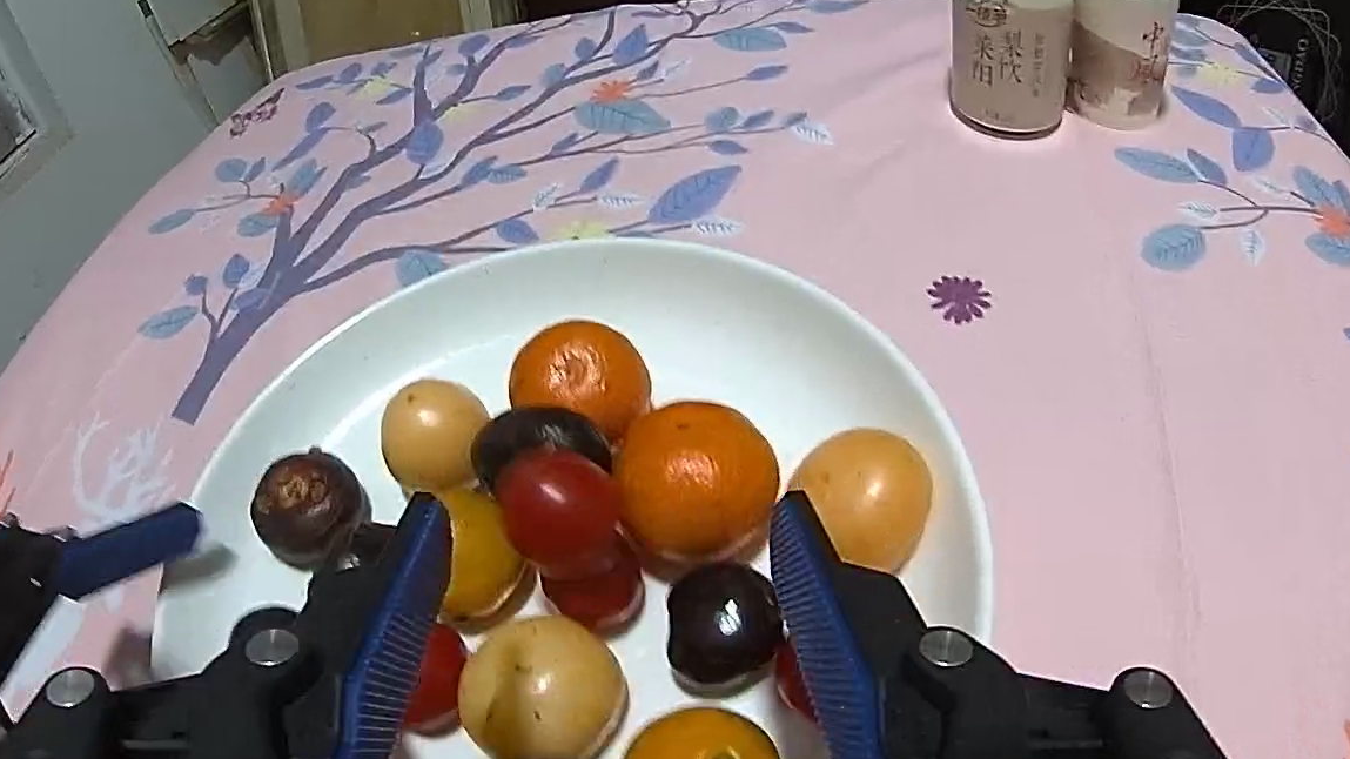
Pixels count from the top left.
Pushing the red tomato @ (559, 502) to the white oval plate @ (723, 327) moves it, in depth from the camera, farther
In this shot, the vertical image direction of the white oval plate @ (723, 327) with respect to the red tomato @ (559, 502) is up.
